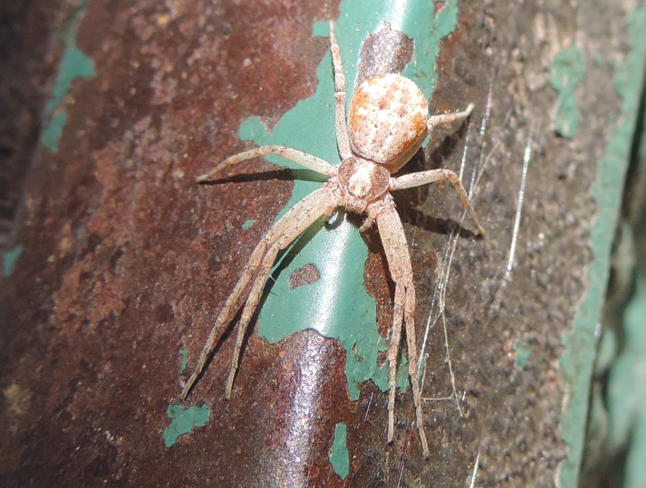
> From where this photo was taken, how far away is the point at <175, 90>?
36 millimeters
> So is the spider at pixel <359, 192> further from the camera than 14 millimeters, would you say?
yes
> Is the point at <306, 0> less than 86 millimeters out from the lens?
yes
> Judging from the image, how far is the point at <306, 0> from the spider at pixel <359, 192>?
10 millimeters
